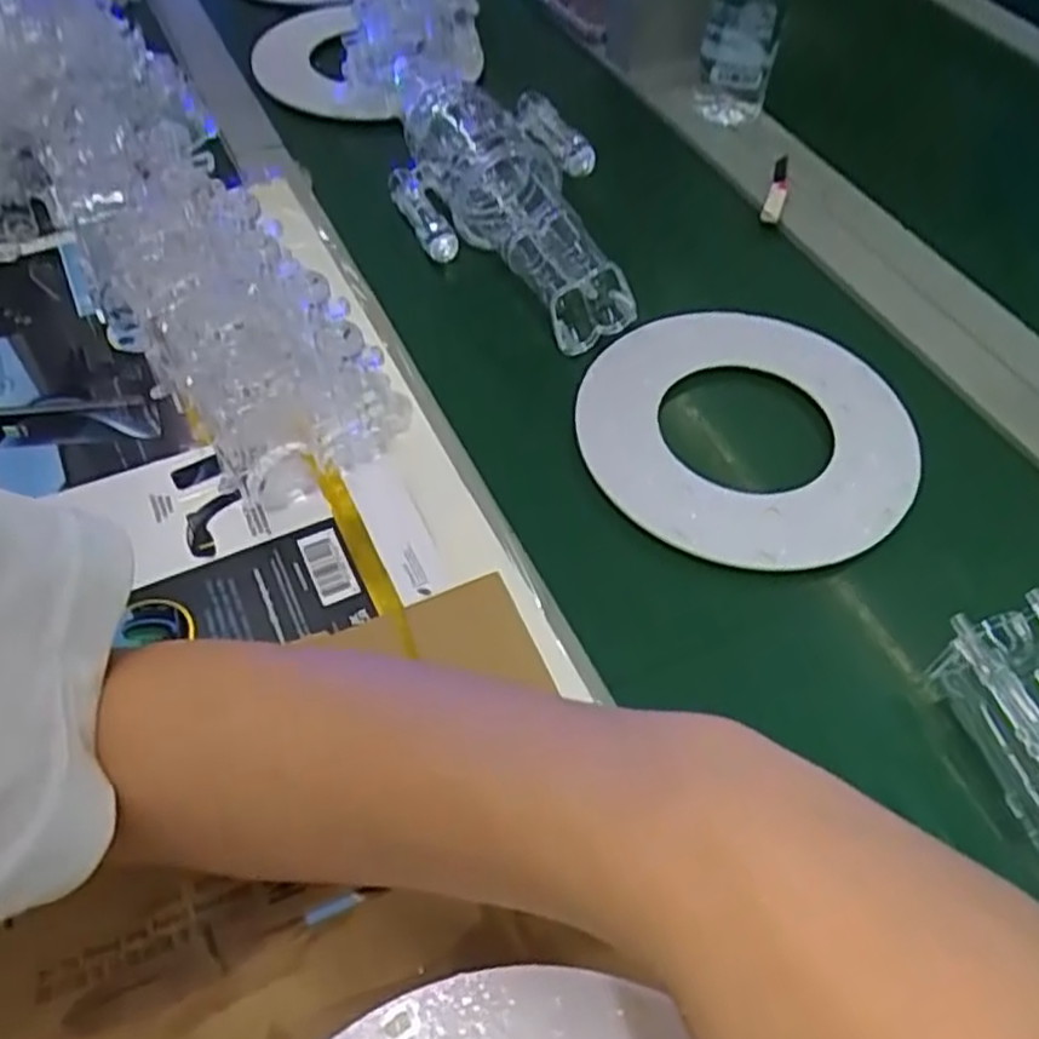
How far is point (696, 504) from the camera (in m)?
0.498
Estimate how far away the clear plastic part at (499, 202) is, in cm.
56.6
